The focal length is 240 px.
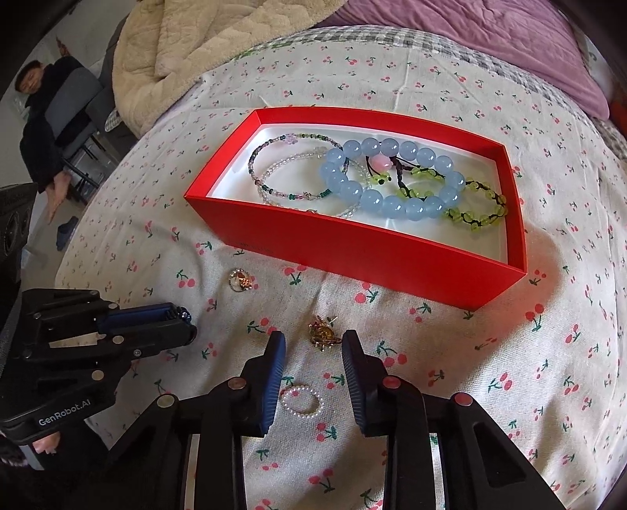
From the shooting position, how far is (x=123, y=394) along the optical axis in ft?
0.43

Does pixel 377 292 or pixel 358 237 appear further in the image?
pixel 377 292

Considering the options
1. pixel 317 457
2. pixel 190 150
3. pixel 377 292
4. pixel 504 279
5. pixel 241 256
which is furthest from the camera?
pixel 190 150

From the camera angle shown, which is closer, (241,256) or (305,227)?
(305,227)

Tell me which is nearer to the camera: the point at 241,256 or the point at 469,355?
the point at 469,355

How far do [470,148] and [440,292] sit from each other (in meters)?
0.09

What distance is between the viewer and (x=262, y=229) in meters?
0.12

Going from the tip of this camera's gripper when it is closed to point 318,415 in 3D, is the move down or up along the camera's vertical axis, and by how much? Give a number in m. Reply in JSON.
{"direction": "down", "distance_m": 0.038}

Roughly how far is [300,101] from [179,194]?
17.2cm

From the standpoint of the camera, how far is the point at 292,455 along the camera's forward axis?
10.3cm

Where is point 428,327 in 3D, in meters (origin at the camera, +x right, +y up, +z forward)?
(0.065, -0.029, 0.125)

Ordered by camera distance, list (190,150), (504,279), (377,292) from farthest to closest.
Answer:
(190,150), (377,292), (504,279)

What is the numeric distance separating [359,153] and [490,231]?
0.09m

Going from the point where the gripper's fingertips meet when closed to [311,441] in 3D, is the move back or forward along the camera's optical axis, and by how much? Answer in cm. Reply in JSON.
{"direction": "back", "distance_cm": 2.3}

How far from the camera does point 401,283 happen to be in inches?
4.85

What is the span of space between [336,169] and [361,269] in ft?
0.19

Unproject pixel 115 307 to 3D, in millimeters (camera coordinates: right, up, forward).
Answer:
(-128, -20, 116)

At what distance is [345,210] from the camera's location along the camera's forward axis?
11.7 cm

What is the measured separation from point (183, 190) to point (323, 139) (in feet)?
0.47

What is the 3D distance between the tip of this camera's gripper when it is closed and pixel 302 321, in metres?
0.02

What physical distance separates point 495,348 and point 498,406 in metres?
0.04

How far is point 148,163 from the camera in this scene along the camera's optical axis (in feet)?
0.87

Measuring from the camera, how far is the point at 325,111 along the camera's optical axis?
0.13 meters

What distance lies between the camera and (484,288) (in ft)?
0.31

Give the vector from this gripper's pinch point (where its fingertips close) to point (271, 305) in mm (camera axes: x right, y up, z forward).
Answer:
(-28, 19, 17)

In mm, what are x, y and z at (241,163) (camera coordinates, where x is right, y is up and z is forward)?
(-49, 75, 145)

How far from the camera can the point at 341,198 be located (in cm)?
12.2
